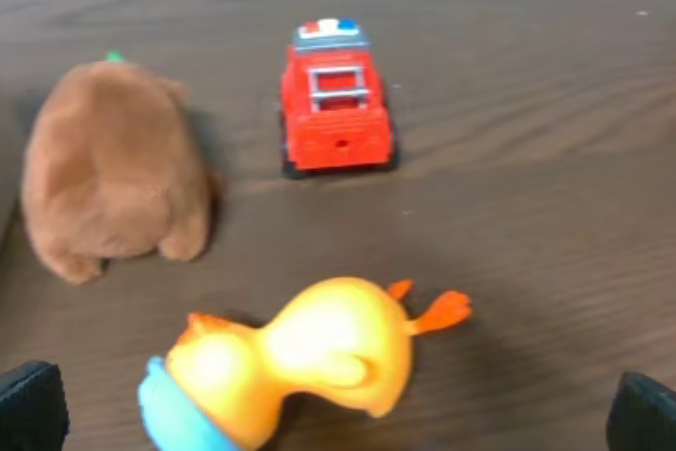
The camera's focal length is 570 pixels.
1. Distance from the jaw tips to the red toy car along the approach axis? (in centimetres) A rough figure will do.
21
